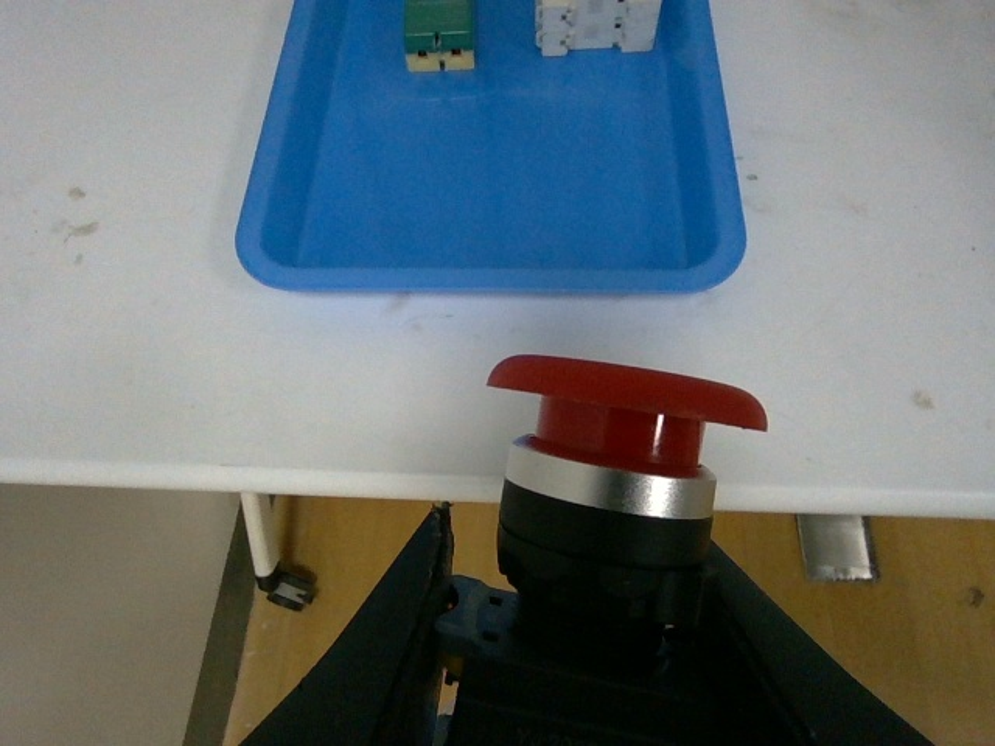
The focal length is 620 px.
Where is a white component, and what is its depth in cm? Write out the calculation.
Position in the image: (633, 34)
Opposite edges: (537, 27), (655, 27)
Size in pixels = 655 − 537 = 118 px
Physical size ≈ 7.6 cm
Depth = focal length × physical size ÷ size in pixels = 620 × 7.6 ÷ 118 = 39.9 cm
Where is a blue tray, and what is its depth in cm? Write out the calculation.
Position in the image: (530, 171)
Opposite edges: (258, 146), (731, 146)
Size in pixels = 731 − 258 = 473 px
Physical size ≈ 26.4 cm
Depth = focal length × physical size ÷ size in pixels = 620 × 26.4 ÷ 473 = 34.6 cm
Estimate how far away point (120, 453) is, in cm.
31.9
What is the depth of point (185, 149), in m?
0.40
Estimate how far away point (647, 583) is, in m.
0.08
